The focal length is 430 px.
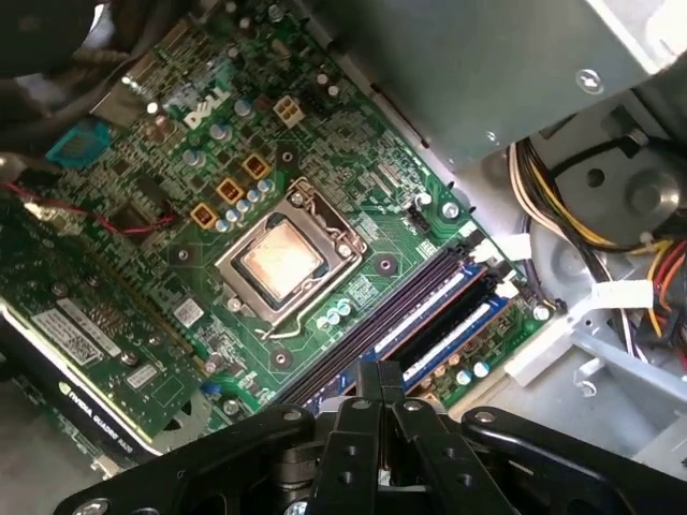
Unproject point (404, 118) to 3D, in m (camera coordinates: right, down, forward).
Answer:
(0.031, -0.075, 0.221)

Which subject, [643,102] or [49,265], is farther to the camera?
[643,102]

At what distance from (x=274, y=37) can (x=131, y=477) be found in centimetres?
20.2

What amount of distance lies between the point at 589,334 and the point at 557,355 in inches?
0.81

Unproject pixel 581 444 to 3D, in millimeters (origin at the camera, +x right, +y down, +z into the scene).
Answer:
(54, 41, 95)

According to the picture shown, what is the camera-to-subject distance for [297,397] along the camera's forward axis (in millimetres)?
223

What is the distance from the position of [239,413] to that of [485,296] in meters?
0.14

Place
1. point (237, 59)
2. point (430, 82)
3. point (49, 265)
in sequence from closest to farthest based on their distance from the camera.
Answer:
point (430, 82) < point (49, 265) < point (237, 59)

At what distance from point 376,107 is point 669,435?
0.661ft

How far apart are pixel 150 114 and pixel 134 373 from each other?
128 millimetres

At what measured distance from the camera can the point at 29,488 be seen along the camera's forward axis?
203 mm

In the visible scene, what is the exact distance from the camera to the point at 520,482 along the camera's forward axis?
0.10 m

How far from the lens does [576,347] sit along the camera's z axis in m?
0.24

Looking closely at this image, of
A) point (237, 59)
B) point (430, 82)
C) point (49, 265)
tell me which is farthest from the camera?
point (237, 59)

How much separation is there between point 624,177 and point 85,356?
10.64 inches

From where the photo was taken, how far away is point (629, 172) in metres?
0.23

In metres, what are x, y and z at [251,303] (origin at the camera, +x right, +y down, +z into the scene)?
(-0.048, 0.021, 0.220)

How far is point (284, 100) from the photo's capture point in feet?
0.67

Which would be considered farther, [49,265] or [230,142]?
[230,142]

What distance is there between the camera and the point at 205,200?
22.0cm

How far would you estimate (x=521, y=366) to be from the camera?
23.1 centimetres

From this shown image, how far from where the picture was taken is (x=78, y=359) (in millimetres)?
158

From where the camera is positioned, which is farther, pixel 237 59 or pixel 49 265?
pixel 237 59
